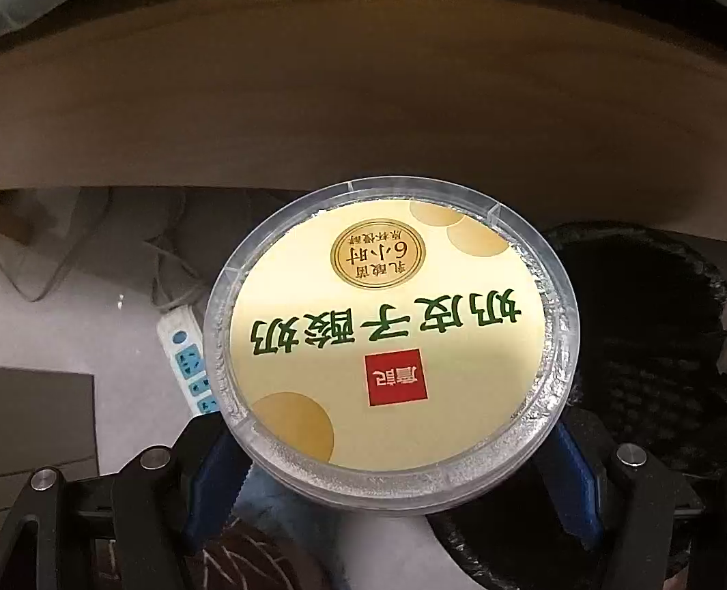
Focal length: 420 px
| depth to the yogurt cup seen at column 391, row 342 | 88 mm |
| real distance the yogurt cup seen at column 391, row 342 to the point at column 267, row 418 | 30 mm |
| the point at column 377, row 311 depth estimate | 92 mm |
